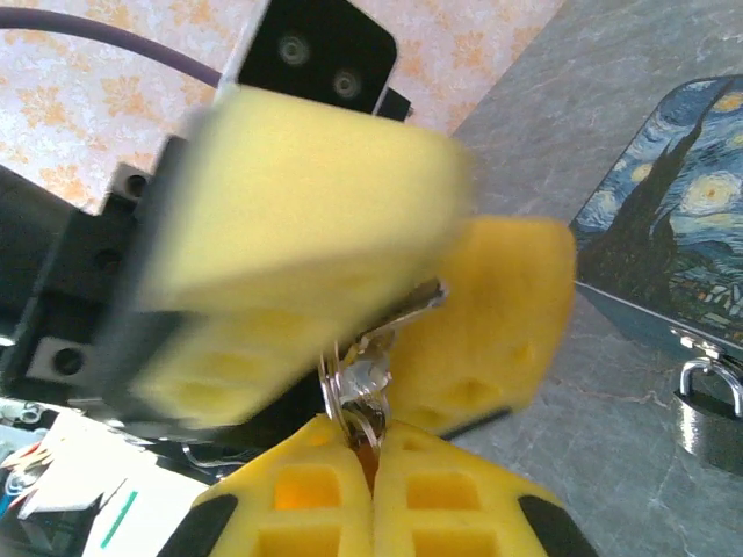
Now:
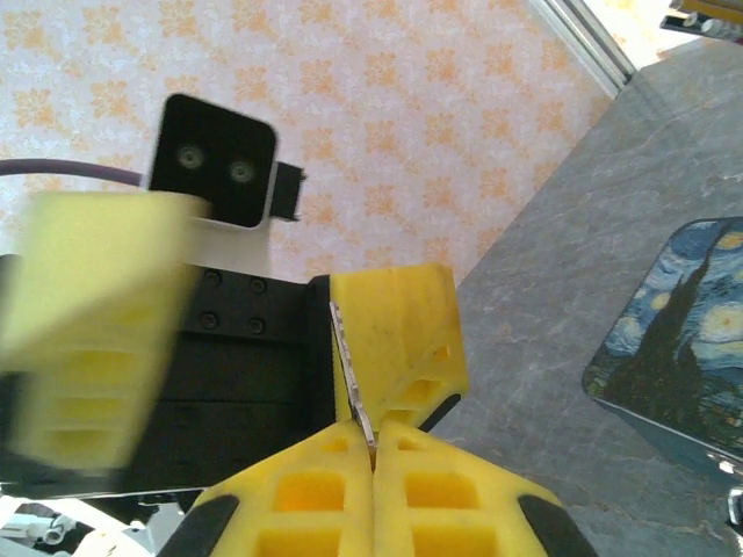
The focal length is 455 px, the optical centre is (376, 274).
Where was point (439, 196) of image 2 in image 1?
[408, 64]
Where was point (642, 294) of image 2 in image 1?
[622, 165]
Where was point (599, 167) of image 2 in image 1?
[586, 30]
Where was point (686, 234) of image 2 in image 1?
[679, 97]
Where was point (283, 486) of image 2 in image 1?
on the gripper
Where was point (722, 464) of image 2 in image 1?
[684, 339]
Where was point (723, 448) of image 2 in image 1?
[688, 323]
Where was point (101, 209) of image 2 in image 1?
moved
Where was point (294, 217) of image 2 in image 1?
moved
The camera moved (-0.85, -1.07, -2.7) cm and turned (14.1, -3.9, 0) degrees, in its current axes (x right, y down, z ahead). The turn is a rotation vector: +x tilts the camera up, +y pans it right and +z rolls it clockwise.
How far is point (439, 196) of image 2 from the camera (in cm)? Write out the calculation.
Same point in image 1: (408, 64)
Lens distortion: small
With the camera's turn undone = (408, 64) rotated by (-14.1, 3.9, 0) degrees = (436, 187)
Disparity in y = 187 - 196 = -9 px, too small to triangulate
Depth by eye ≈ 71.5 cm
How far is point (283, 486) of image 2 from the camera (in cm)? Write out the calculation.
Same point in image 1: it moves with the camera, so can't triangulate
Depth by eye ≈ 7.0 cm
